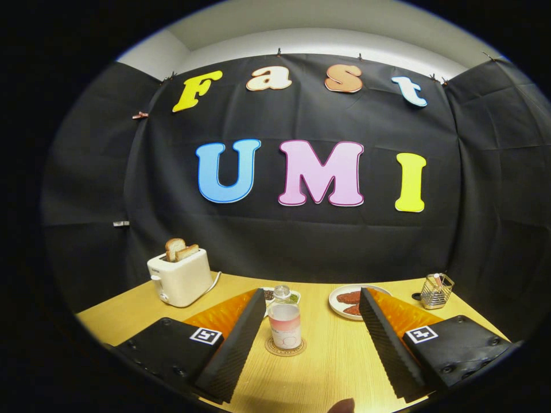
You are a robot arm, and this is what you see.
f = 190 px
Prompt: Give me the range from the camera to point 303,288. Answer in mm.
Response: about 556mm

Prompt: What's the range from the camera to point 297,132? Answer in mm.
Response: about 721mm

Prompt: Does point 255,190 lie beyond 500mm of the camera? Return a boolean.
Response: true

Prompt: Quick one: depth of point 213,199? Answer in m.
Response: about 0.798m

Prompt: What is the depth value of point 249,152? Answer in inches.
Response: about 29.9in

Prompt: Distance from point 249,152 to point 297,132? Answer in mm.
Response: about 217mm

